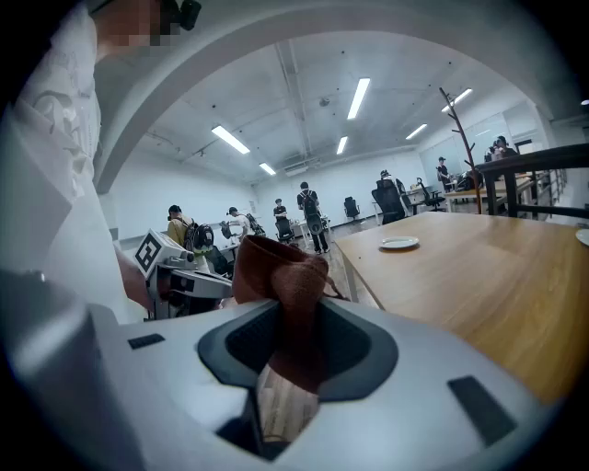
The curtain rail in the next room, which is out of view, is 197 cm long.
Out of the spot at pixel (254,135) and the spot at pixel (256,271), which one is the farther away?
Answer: The spot at pixel (254,135) is further.
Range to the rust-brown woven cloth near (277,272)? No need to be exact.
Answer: Close to 0.1 m.
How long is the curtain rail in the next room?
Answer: 197 cm
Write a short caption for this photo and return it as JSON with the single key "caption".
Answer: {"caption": "A gripper holds a brown cloth beside a wooden table in a busy white room"}
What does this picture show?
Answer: A wide-angle view from a gripper holding a piece of brown fabric next to a wooden table, with several people and office chairs in a bright room behind it.
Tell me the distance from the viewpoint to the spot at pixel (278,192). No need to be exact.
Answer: Its depth is about 6.0 m.
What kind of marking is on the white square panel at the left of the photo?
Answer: It has a blocky black-and-white pattern, like a square tracking marker.
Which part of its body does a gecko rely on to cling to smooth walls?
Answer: A gecko clings to smooth walls with its toe pads, which are covered in tiny hairs.
